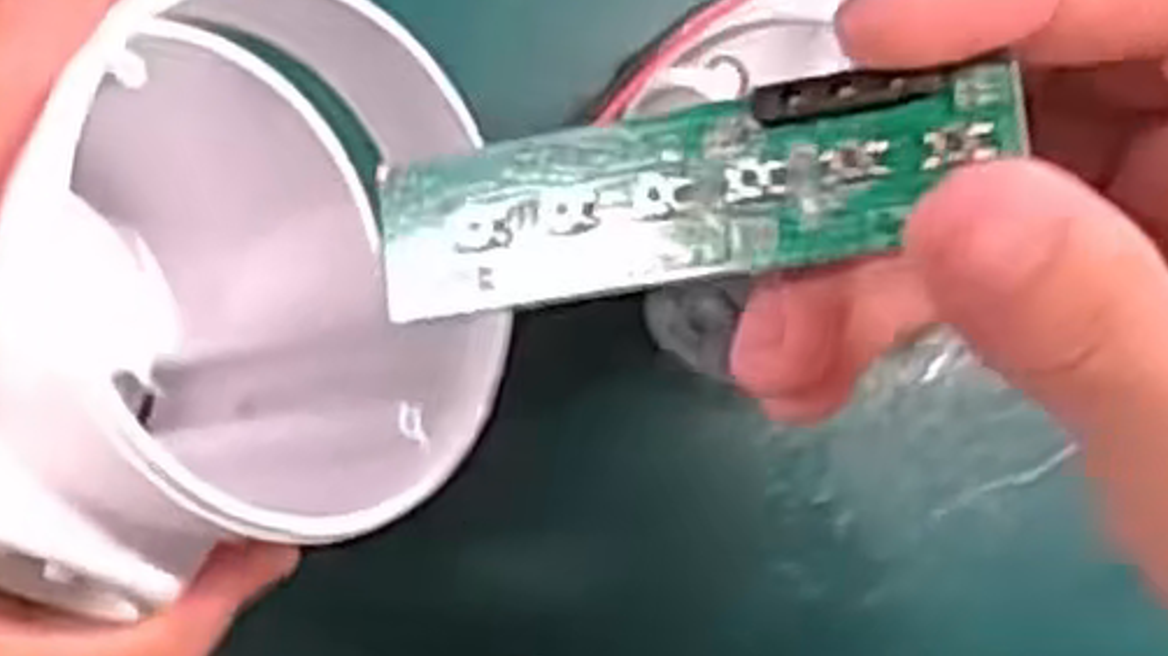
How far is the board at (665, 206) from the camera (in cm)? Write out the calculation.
Endpoints: (382, 244), (1028, 138)
Actual size: about 8.1 cm
Size in the image = sqrt((1028 - 382)^2 + (244 - 138)^2) = 655 px
Focal length: about 1620 px
Depth = focal length * actual size / size in the image = 1620 * 8.1 / 655 = 20.0 cm
